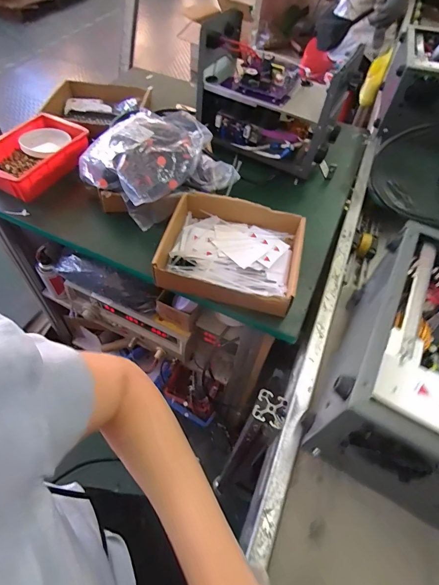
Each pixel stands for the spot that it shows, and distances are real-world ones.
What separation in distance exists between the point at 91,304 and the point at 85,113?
46.9 cm

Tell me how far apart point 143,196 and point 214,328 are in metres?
0.35

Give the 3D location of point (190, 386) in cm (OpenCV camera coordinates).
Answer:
(-9.3, 29.1, 109.4)

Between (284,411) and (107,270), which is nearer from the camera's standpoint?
(284,411)

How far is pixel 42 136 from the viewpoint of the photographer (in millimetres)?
702

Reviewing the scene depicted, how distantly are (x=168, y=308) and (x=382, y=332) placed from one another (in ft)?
1.50

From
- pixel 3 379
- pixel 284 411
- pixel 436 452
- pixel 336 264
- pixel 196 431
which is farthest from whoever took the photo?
pixel 196 431

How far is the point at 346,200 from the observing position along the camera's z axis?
2.358 ft

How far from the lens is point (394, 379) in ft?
1.11

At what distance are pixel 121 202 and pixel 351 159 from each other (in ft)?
1.71

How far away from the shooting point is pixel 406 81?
0.76 m

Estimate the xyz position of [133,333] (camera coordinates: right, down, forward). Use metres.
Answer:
(-0.219, 0.100, 0.865)

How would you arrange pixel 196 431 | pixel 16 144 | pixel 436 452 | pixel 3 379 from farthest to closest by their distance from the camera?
1. pixel 196 431
2. pixel 16 144
3. pixel 436 452
4. pixel 3 379

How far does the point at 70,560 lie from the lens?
0.22 metres

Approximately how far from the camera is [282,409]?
48.1cm

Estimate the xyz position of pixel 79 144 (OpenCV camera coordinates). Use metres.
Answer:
(-0.287, -0.305, 0.679)

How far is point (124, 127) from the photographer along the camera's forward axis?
60.8 centimetres

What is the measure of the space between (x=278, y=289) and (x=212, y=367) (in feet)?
1.27

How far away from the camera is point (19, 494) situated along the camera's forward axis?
0.606 ft

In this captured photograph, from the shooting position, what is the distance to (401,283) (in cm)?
39.3

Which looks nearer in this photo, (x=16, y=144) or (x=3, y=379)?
(x=3, y=379)

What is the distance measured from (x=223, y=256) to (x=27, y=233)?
0.61 metres

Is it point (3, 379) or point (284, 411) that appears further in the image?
point (284, 411)
